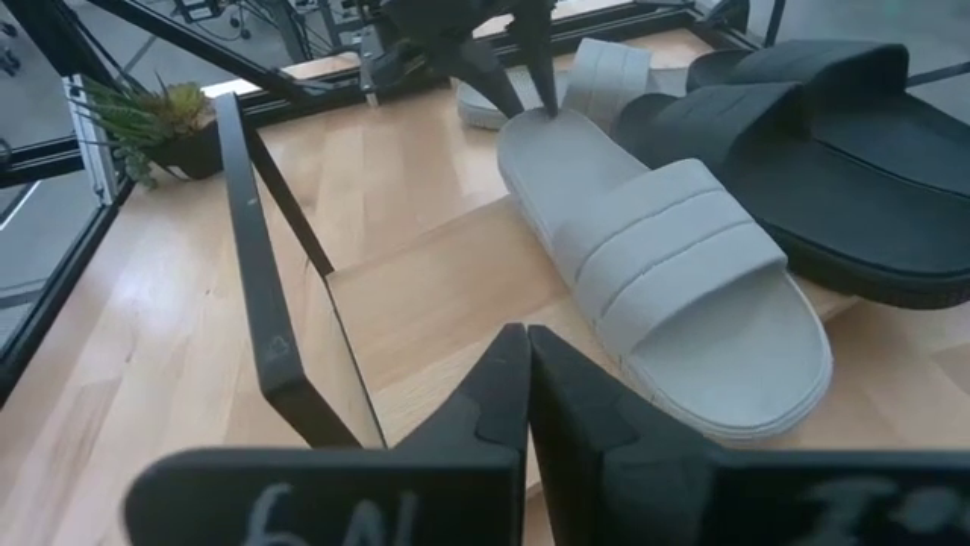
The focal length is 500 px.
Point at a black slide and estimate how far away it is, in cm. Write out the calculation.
Position in the image: (876, 123)
Edges: (825, 143), (866, 43)
Size in the image = sqrt((866 - 825)^2 + (143 - 43)^2) = 108 px
Physical size ≈ 6.8 cm
Depth = focal length * physical size / size in the image = 500 * 6.8 / 108 = 31.5 cm
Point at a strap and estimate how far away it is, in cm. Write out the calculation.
Position in the image: (664, 241)
Edges: (574, 298), (738, 205)
Size in the image = sqrt((738 - 574)^2 + (298 - 205)^2) = 189 px
Physical size ≈ 9.2 cm
Depth = focal length * physical size / size in the image = 500 * 9.2 / 189 = 24.3 cm
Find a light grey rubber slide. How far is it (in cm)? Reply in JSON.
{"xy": [691, 302], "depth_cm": 21.9}
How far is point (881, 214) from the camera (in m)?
0.26
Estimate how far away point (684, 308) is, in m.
0.22
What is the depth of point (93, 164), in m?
0.55
